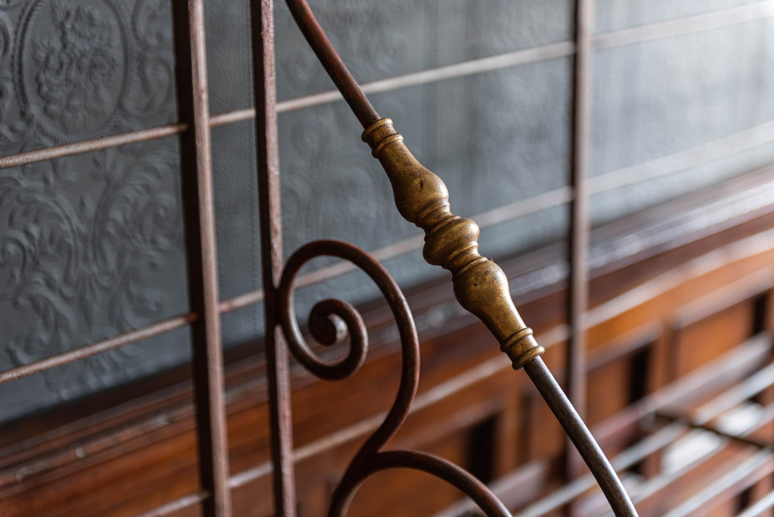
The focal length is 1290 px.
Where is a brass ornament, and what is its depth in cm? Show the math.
Location: (452, 244)
Opposite edges: (374, 123), (529, 360)
Size in the image = √((529 − 374)² + (360 − 123)²) = 283 px
Physical size ≈ 11.5 cm
Distance = focal length × physical size / size in the image = 1290 × 11.5 / 283 = 52.4 cm
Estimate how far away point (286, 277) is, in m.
0.613
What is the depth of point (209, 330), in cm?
65.8
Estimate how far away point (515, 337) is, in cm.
51.7
